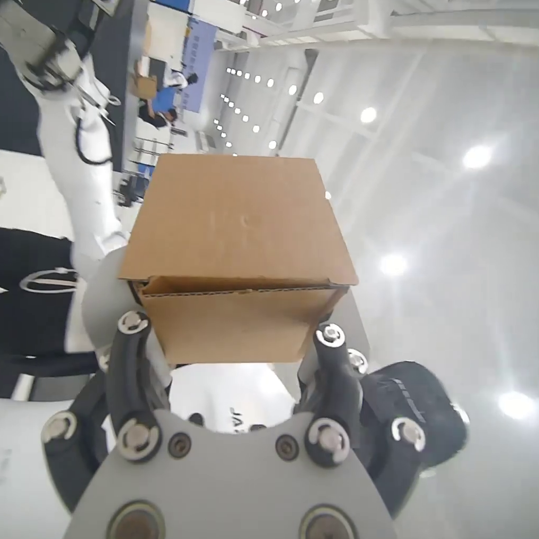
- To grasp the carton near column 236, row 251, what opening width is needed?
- roughly 85 millimeters
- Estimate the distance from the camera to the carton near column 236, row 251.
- roughly 95 millimeters
